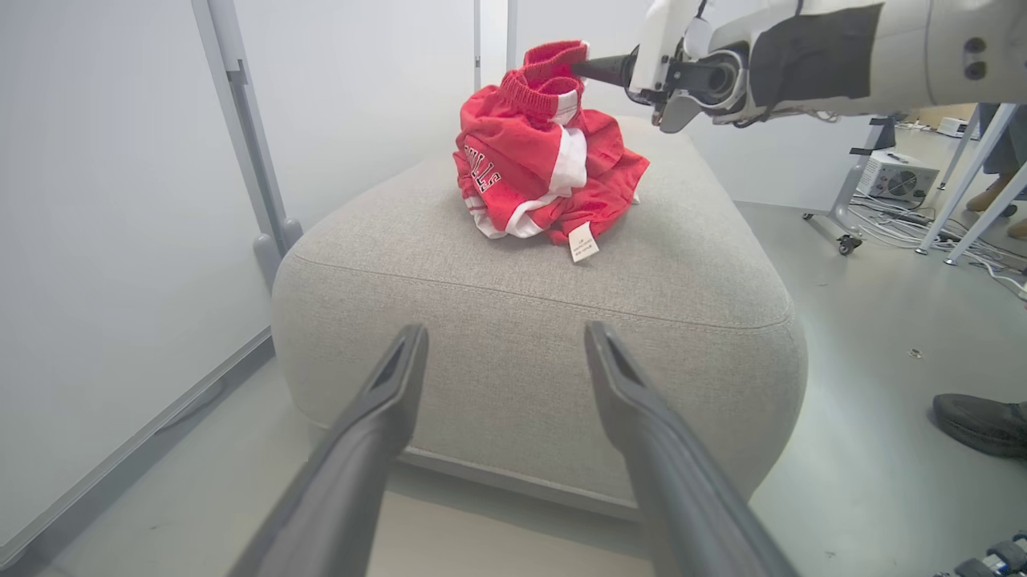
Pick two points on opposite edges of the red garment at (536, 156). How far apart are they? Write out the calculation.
Physical span ≈ 17.5 cm
Opposite edges: (463, 195), (612, 117)
Apparent span = √((612 - 463)² + (195 - 117)²) = 168 px
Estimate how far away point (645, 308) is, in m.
0.337
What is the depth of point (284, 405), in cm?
66.2
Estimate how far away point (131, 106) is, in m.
0.442
